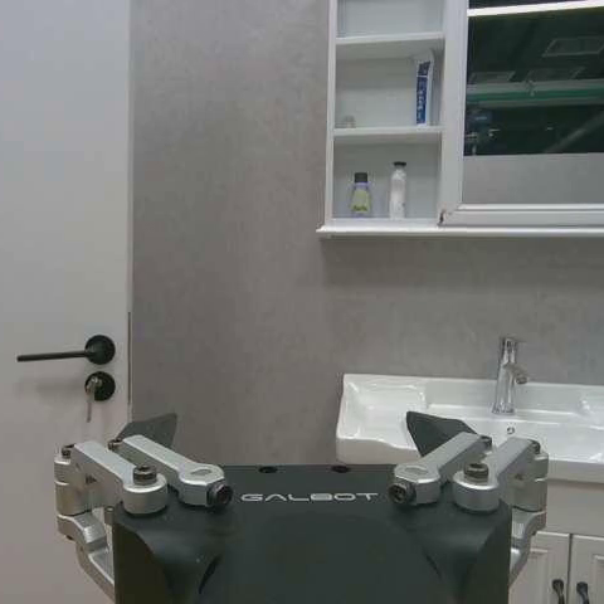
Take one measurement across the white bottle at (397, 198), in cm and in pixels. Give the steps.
Actual span ≈ 6.4 cm
Edges: (397, 218), (399, 161)
Span in pixels = √((399 - 397)² + (218 - 161)²) = 57 px
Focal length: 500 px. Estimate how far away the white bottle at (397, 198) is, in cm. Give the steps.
Depth = focal length · actual span / span in pixels = 500 · 6.4 / 57 = 56.1 cm
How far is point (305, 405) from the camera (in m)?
0.657
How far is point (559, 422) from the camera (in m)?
0.564
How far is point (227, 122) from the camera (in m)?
0.649
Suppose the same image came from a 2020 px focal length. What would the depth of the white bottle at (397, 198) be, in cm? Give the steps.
Depth = focal length · actual span / span in pixels = 2020 · 6.4 / 57 = 226.8 cm
